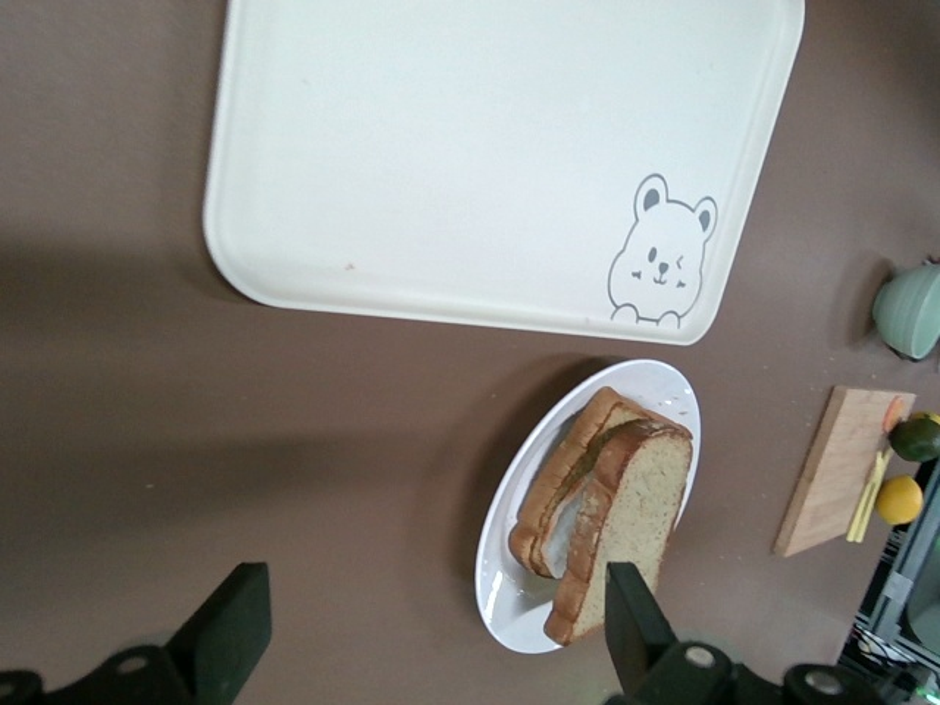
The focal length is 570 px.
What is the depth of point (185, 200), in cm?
21.5
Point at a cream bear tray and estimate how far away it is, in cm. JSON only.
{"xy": [530, 165], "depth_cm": 30.7}
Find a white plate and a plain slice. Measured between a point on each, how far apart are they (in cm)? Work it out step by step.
White plate: at (514, 598), depth ≈ 38.9 cm
Plain slice: at (560, 481), depth ≈ 36.3 cm
Difference in the image plane ≈ 9.1 cm
Depth difference = 38.9 - 36.3 = 2.6 cm
Straight-line distance = √(difference in the image plane² + depth difference²) = √(9.1² + 2.6²) = 9.5 cm
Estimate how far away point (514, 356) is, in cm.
34.7
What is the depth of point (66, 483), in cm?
21.9
